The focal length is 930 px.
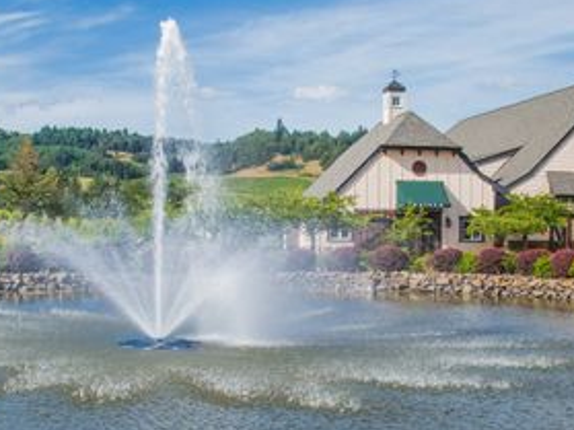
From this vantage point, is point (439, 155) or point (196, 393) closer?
point (196, 393)

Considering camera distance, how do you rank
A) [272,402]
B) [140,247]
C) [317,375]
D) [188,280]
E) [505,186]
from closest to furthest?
[272,402] < [317,375] < [188,280] < [140,247] < [505,186]

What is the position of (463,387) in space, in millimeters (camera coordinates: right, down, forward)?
(3394, 3319, 17594)

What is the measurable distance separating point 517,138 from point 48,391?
48390 millimetres

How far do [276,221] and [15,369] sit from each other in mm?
34341

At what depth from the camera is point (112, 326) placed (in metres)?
28.2

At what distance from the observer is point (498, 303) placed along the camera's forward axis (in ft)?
123

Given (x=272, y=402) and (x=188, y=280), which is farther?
(x=188, y=280)

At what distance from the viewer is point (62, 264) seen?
4851 cm

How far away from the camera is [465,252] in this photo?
48340 mm

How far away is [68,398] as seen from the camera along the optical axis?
53.9ft

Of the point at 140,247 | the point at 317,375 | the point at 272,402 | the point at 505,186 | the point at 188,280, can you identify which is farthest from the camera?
the point at 505,186

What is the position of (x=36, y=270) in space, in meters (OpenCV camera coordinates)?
(-12.87, 2.88, 47.68)

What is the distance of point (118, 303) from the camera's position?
107 feet

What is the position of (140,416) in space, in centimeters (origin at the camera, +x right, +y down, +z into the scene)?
(-236, 327, 1493)

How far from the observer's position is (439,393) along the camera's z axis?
1696 cm

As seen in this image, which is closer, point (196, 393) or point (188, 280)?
point (196, 393)

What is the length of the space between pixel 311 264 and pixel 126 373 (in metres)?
32.7

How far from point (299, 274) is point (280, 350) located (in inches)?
974

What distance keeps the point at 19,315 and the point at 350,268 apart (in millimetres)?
21848

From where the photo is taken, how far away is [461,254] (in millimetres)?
48184

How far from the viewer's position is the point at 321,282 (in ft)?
152

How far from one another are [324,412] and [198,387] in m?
3.14
